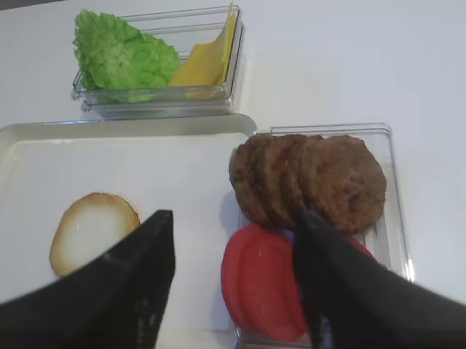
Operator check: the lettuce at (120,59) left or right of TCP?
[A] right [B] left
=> B
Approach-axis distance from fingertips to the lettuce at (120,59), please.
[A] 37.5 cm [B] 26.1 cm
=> A
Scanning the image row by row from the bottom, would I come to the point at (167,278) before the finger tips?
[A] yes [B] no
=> A
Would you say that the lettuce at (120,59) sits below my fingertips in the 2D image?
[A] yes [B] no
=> B
